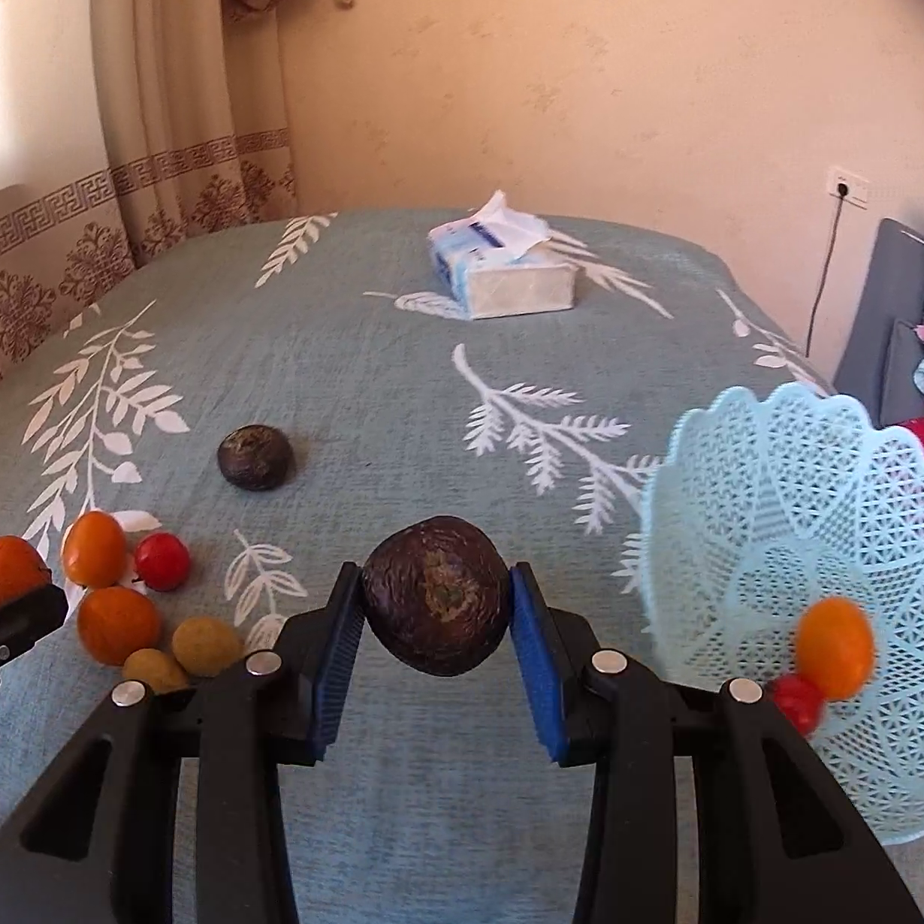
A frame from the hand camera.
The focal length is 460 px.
- If a portrait-mode effect kept the foreground crisp and blurred the background, which of the tomato located at (159, 557) or the dark brown round fruit located at (435, 584) would end up blurrier?
A: the dark brown round fruit B: the tomato
- B: the tomato
- Should the camera swing right or left to bring the tomato located at (159, 557) toward the centre of the view?
A: right B: left
- B: left
- In this photo, which edge of the dark brown round fruit located at (435, 584) faces toward the orange fruit located at (118, 620): left or right?
A: left B: right
- A: left
- Viewed from the camera, which direction does the dark brown round fruit located at (435, 584) move if it trades places with the tomato located at (159, 557): left or right?
A: left B: right
- A: left
- If an editor dragged the two together until they overlapped, respecting occlusion by depth, which of the tomato located at (159, 557) or the dark brown round fruit located at (435, 584) would stay fully visible?
A: the dark brown round fruit B: the tomato
- A: the dark brown round fruit
